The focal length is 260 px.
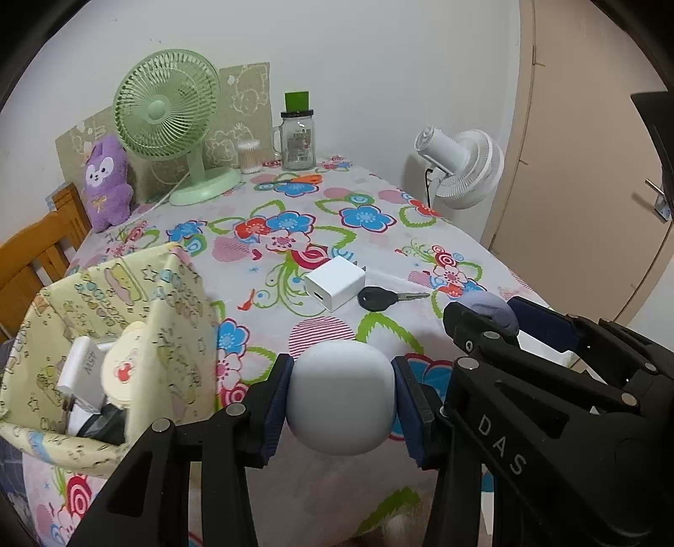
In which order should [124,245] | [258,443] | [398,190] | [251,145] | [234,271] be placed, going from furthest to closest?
[251,145] → [398,190] → [124,245] → [234,271] → [258,443]

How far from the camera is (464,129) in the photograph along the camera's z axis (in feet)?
2.554

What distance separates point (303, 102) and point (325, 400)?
55.8cm

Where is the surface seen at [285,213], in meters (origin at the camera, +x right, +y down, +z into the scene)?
(-0.083, -0.125, 0.380)

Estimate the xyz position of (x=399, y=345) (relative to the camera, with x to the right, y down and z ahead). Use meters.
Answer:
(0.051, 0.044, 0.215)

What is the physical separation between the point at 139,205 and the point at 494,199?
142.7cm

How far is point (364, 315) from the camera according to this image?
0.239m

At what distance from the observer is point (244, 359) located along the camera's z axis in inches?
8.03

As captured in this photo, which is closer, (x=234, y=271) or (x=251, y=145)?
(x=234, y=271)

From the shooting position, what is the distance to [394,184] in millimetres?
837

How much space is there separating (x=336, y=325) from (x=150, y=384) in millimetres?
165

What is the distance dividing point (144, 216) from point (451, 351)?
59.1 cm

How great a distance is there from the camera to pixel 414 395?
82mm

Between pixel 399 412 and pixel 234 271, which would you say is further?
pixel 234 271

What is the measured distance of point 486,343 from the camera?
8.4 centimetres

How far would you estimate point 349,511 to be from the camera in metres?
0.122

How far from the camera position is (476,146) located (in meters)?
0.604

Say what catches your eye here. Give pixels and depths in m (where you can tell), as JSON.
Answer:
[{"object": "white charger", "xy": [336, 282], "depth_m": 0.235}, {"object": "yellow fabric bin", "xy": [105, 320]}, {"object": "white egg-shaped case", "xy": [341, 398], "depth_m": 0.095}, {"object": "black-headed key", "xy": [390, 298], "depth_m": 0.251}]
